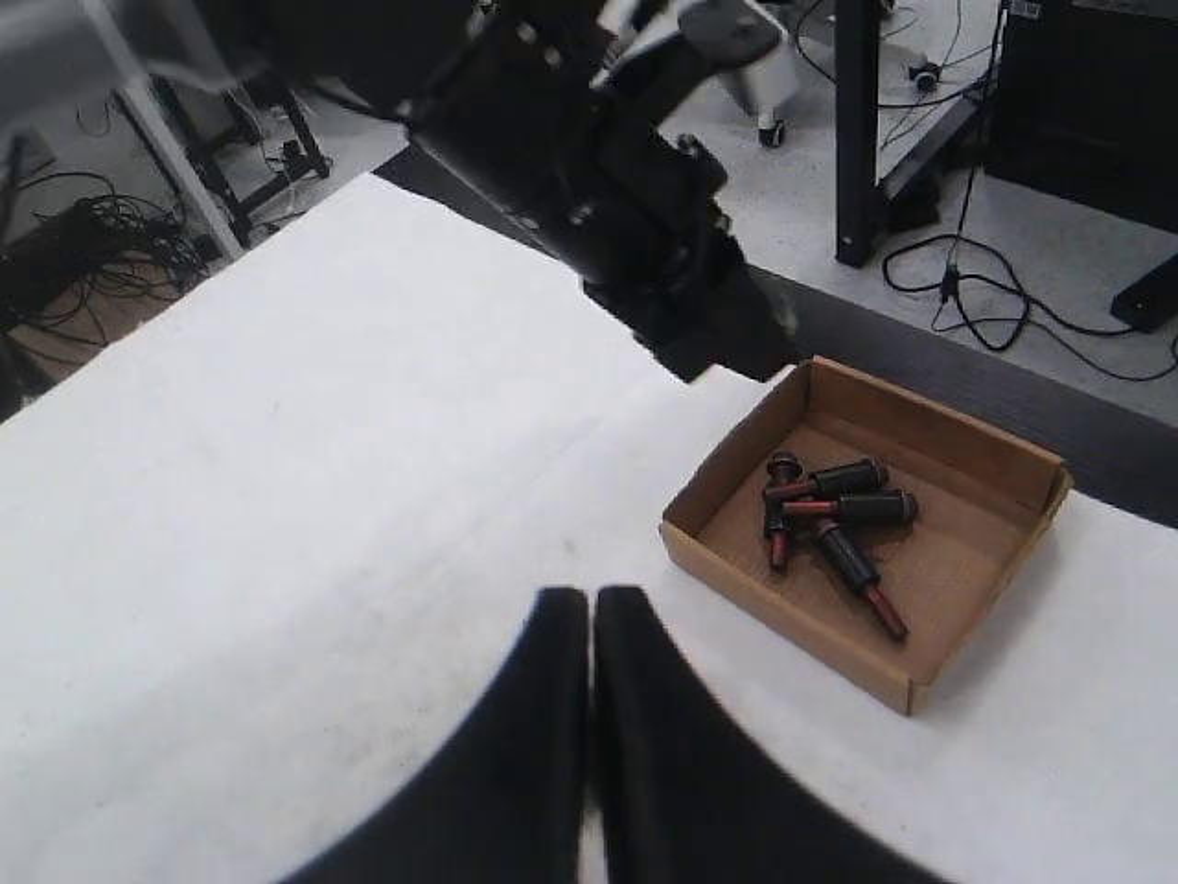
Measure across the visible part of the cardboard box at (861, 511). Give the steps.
Real size ≈ 16.0 cm
Opposite edges: (780, 632), (934, 404)
Size in pixels = sqrt((934 - 780)^2 + (632 - 404)^2) = 275 px
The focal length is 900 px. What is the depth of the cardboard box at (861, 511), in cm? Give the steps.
Depth = focal length * real size / size in pixels = 900 * 16.0 / 275 = 52.4 cm
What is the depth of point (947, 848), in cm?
40.4
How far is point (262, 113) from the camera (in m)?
2.484
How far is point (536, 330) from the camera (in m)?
0.684
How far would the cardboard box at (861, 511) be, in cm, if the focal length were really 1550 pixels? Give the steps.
Depth = focal length * real size / size in pixels = 1550 * 16.0 / 275 = 90.2 cm
